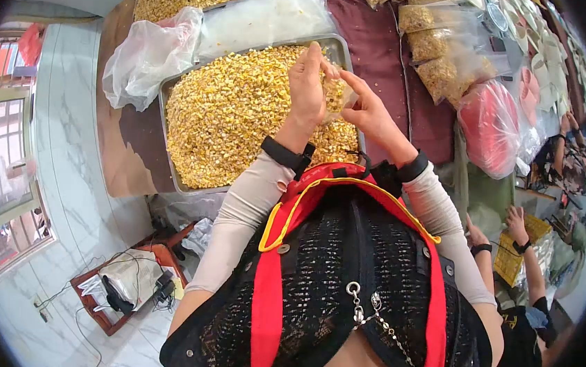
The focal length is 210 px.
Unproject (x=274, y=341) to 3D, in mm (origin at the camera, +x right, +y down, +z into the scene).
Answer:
(-13, 118, 126)

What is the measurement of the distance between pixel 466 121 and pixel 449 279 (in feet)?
1.936

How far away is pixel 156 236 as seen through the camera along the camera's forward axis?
124.2 cm

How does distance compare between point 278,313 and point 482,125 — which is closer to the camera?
point 278,313

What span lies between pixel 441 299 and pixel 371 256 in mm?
78

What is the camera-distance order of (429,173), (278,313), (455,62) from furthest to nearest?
(455,62) > (429,173) > (278,313)

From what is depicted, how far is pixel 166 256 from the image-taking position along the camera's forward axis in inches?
42.23

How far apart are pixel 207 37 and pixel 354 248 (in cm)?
67.9

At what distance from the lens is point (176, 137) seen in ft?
1.742

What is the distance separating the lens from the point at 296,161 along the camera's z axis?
1.037 ft

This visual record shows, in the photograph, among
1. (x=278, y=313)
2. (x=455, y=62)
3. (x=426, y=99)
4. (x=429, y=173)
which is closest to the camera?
(x=278, y=313)

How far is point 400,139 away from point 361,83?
0.105 m

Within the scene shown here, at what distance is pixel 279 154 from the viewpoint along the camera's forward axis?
0.979 feet

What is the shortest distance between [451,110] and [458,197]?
290 mm

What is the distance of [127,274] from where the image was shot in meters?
0.815

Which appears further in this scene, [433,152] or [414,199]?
[433,152]

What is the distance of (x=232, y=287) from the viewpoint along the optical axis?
0.190 m

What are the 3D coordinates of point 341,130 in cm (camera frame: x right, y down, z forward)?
(12.9, -14.0, 54.5)

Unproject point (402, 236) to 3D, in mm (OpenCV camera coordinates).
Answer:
(102, 50, 176)

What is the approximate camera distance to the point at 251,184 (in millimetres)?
308

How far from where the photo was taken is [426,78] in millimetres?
484

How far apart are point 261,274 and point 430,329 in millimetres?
151
